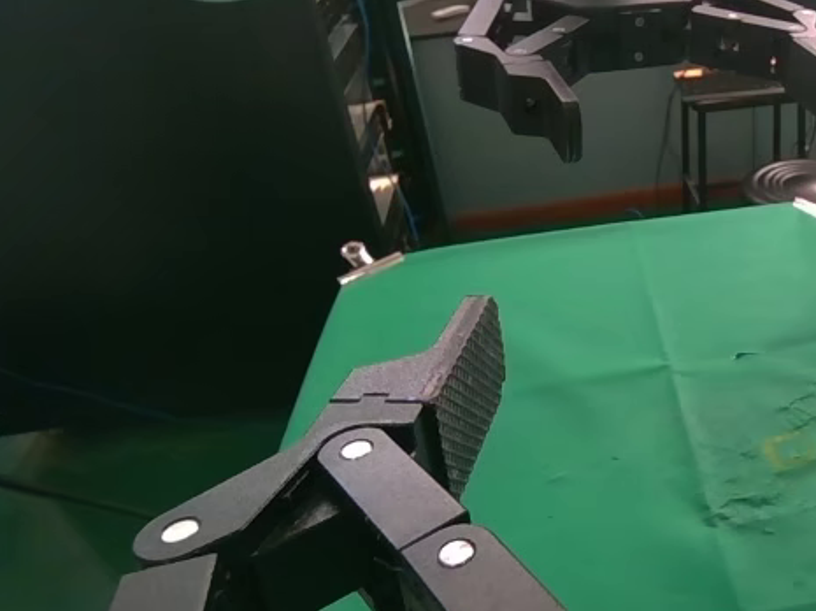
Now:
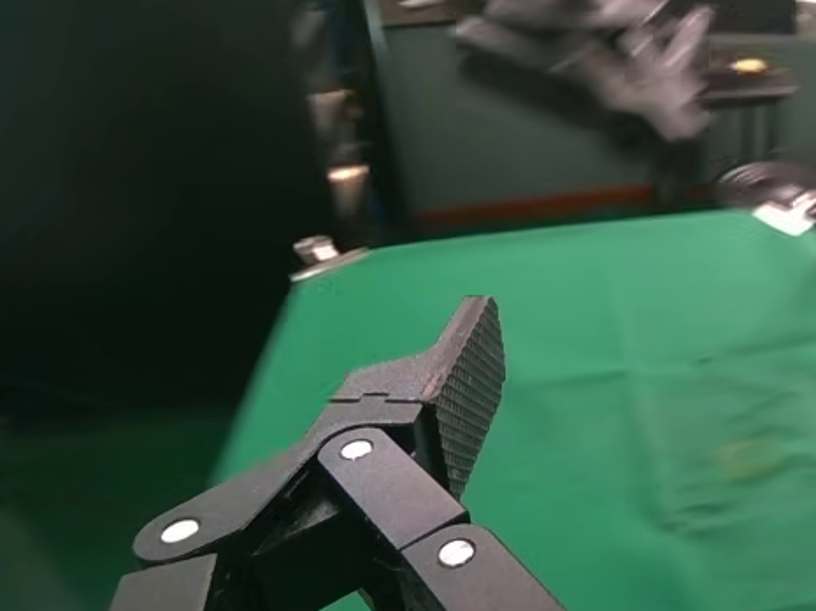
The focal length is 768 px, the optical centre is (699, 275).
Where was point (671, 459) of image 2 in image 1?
[712, 452]
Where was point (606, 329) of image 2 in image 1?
[643, 324]
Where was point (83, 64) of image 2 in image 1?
[128, 81]
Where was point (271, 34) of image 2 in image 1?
[309, 43]
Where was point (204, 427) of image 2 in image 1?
[249, 434]
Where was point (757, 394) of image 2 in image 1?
[797, 386]
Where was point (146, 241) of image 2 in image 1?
[190, 252]
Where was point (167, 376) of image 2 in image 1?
[213, 384]
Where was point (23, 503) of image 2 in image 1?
[80, 509]
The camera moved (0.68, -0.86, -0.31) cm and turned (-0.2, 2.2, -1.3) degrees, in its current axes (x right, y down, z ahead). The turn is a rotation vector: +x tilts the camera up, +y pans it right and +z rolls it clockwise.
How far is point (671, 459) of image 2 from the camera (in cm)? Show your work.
Same point in image 1: (712, 452)
Lens distortion: small
Without the rotation = (712, 452) rotated by (0.2, -2.2, 1.3) degrees = (679, 449)
Shift in y = 449 - 459 = -10 px
Pixels from centre = 449 - 275 = 174 px
Depth = (focal length · move down - pixels from centre · move ahead) / shift = (768 · (-0.86) - 174 · (-0.31)) / (-10) = (-660.48 - (-53.94)) / (-10) = -606.54 / (-10) = 60.7 cm
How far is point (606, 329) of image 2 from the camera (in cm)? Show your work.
Same point in image 1: (643, 324)
Lens distortion: small
Without the rotation = (643, 324) rotated by (0.2, -2.2, 1.3) degrees = (612, 320)
Shift in y = 320 - 329 = -9 px, too small to triangulate
Estimated depth ≈ 75.7 cm
